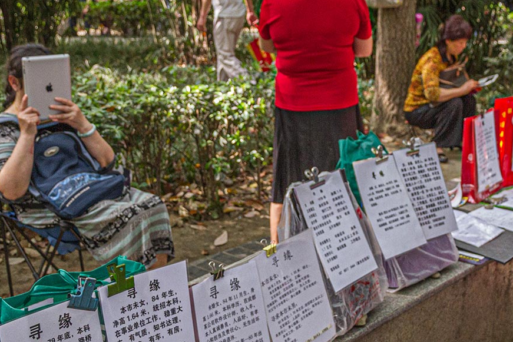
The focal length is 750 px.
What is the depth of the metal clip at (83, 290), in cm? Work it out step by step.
Opposite edges: (83, 275), (83, 310)
Physical span ≈ 8.6 cm
Span in pixels = 310 - 275 = 35 px
Distance = focal length · physical span / span in pixels = 750 · 8.6 / 35 = 184.3 cm
